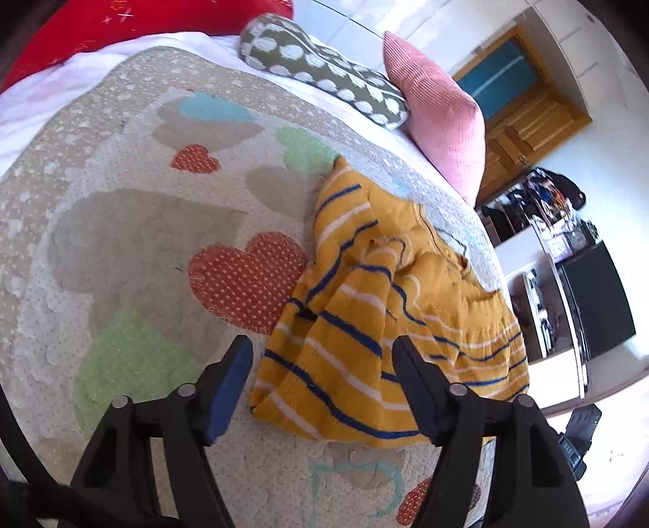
So how far away from us is the quilt at (134,252) in this picture in centimetres? Answer in JSON.
Answer:
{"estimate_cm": 12.8}
camera distance: the spot at (222,91) less than the spot at (318,305)? Answer in JSON.
Answer:
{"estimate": false}
